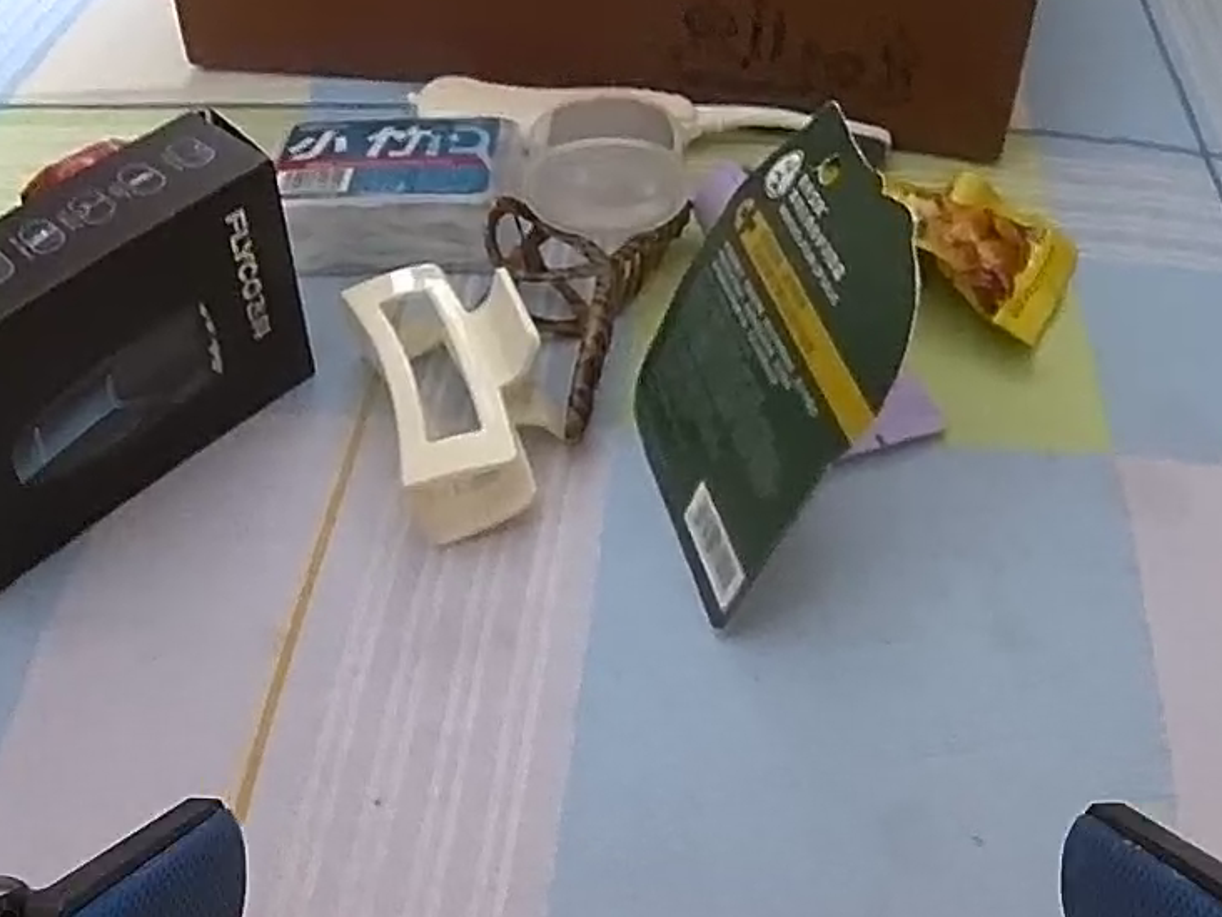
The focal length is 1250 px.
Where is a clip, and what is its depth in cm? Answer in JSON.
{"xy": [468, 483], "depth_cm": 30.3}
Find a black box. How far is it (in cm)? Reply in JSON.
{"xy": [124, 318], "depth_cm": 28.7}
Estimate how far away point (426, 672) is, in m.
0.29
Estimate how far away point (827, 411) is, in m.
0.26
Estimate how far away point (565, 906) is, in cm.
25.5
